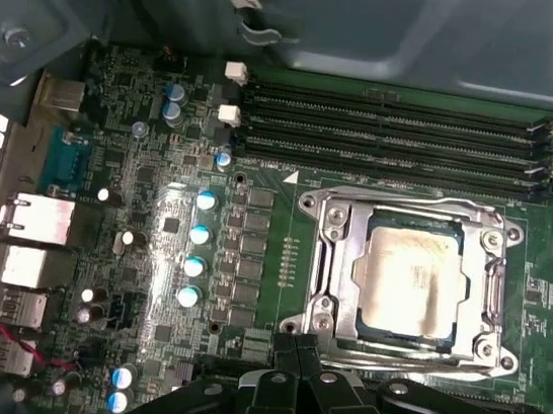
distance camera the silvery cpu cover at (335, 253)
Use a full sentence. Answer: Looking through the camera, the silvery cpu cover at (335, 253) is about 17.4 cm away.
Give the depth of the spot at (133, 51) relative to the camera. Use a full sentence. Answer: The spot at (133, 51) appears at a camera distance of 18.9 cm.
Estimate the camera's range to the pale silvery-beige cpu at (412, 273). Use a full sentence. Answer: Measured from the camera, the pale silvery-beige cpu at (412, 273) is 17.1 cm away.
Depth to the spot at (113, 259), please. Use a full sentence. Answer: Judging by eye, the spot at (113, 259) is 17.5 cm from the camera.
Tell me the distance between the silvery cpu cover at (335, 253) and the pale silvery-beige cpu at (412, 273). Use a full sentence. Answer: The distance of the silvery cpu cover at (335, 253) from the pale silvery-beige cpu at (412, 273) is about 3.3 cm.
